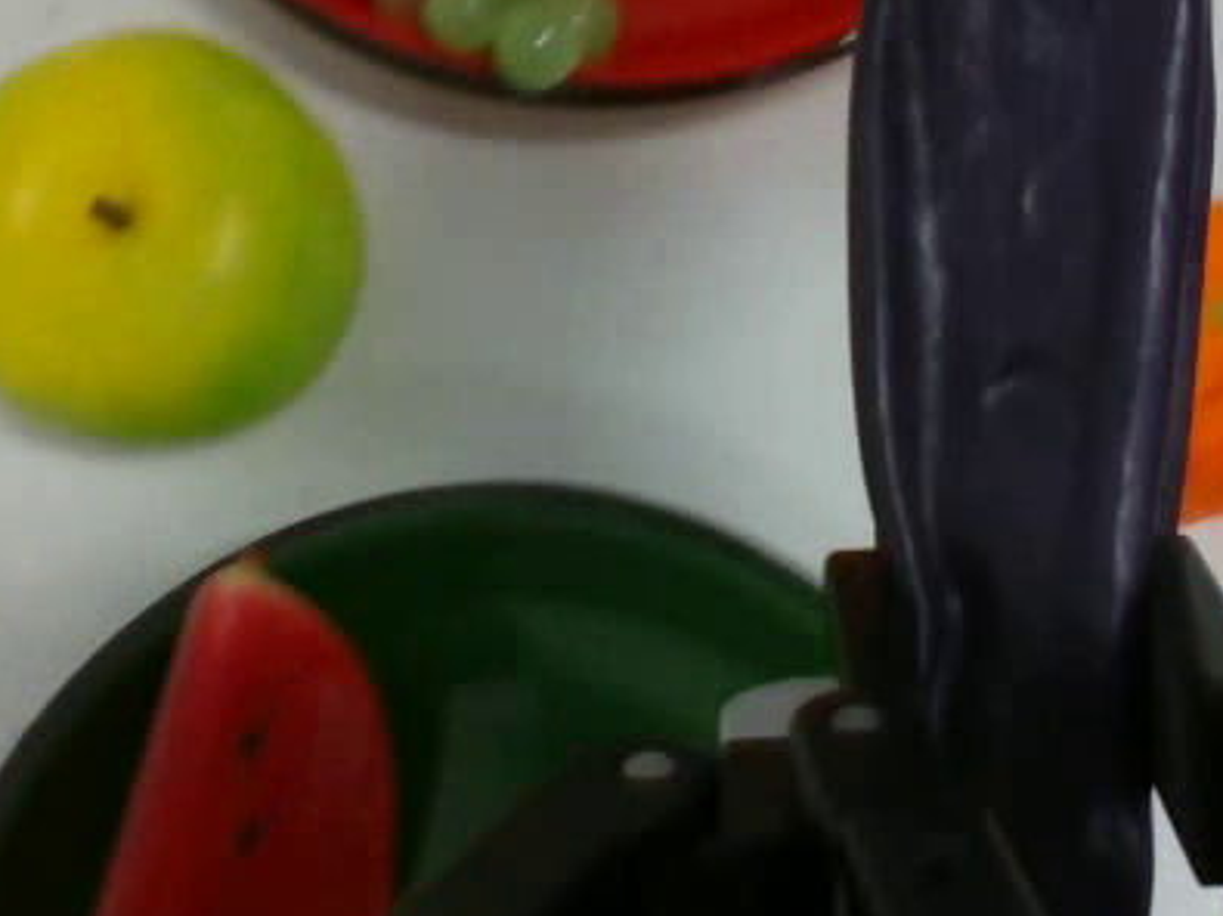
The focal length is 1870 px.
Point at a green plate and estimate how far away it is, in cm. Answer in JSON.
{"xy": [540, 623], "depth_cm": 38.3}
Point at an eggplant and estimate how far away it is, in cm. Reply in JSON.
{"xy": [1035, 97], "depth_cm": 17.8}
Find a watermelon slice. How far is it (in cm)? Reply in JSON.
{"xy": [258, 846], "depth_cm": 33.3}
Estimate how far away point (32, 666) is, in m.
0.41
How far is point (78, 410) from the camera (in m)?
0.36
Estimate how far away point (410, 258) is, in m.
0.42
